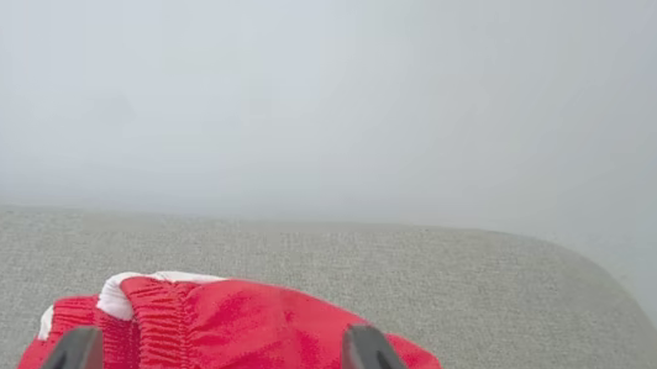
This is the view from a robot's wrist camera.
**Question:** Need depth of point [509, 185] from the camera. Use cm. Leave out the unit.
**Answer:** 60.3

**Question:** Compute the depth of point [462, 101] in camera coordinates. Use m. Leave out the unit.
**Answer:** 0.549

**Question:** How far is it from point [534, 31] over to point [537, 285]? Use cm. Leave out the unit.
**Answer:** 21.8

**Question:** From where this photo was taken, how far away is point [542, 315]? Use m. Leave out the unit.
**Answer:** 0.380

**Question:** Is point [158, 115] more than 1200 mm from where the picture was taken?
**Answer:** Nope.

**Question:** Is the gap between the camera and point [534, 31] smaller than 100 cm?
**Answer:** Yep.

